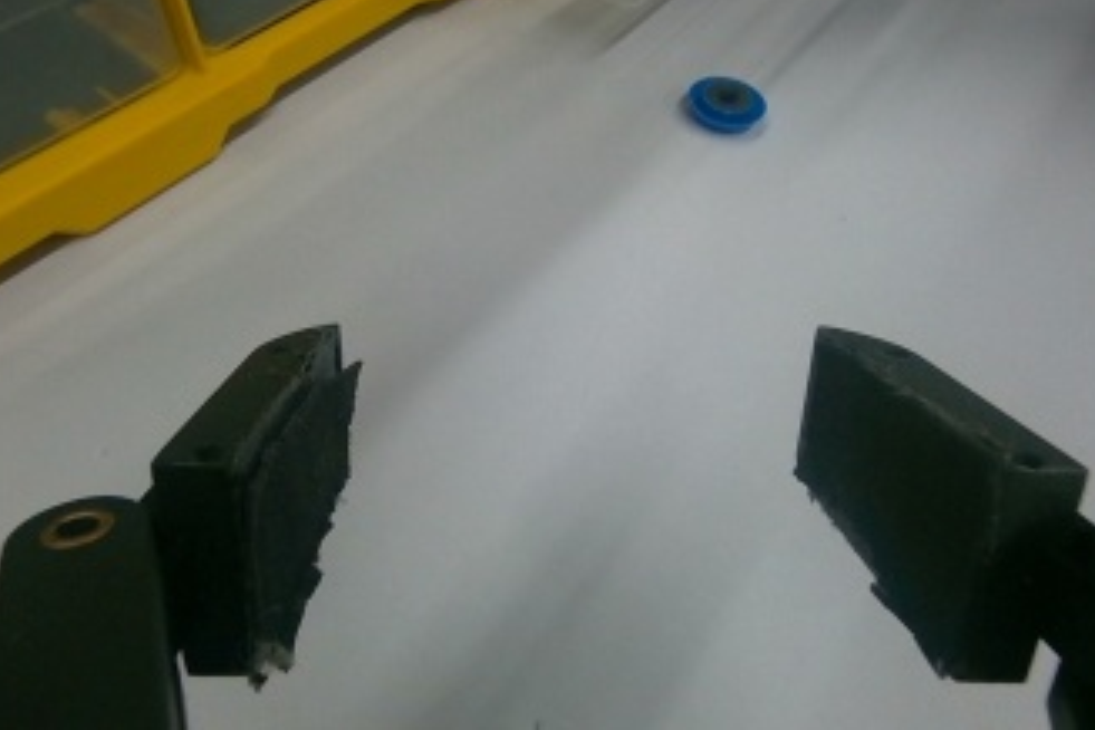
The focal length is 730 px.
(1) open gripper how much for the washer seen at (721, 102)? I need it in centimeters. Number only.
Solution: 3.1
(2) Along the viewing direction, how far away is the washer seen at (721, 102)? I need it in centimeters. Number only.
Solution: 27.6
